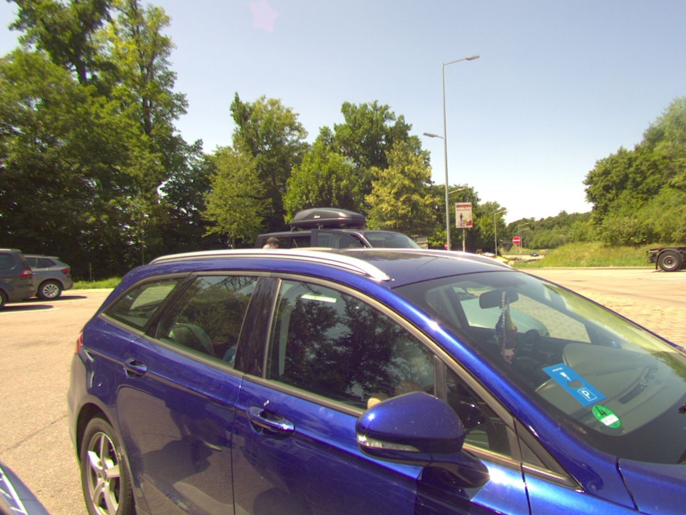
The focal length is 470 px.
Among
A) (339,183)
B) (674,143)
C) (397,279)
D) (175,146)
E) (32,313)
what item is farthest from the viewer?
(674,143)

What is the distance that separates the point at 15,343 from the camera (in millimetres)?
8565

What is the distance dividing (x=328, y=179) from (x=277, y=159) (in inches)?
755

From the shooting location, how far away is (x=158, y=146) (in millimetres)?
36410

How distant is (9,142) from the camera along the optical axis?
2466cm

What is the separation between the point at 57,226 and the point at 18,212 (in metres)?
2.10

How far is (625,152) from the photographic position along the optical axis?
153 ft

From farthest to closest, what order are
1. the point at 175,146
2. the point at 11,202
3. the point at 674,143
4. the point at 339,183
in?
the point at 674,143, the point at 175,146, the point at 339,183, the point at 11,202

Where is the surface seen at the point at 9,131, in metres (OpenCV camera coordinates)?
(-18.97, -7.00, 28.03)

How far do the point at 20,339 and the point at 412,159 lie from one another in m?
19.7

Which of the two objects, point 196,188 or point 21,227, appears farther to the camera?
point 196,188

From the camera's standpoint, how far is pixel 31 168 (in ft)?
87.6

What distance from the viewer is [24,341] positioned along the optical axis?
8.72m

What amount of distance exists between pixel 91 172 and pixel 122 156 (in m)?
2.41

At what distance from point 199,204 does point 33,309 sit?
82.7 ft

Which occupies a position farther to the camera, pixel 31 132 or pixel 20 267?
pixel 31 132

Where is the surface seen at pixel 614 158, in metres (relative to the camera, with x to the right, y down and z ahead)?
(28.20, -10.02, 46.34)

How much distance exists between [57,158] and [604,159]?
4962cm

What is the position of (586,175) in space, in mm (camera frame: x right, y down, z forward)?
(26641, -8755, 48992)

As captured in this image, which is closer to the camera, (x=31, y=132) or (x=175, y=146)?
(x=31, y=132)

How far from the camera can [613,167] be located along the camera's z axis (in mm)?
44835

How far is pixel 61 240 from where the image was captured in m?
28.2

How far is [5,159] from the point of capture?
28.0 meters
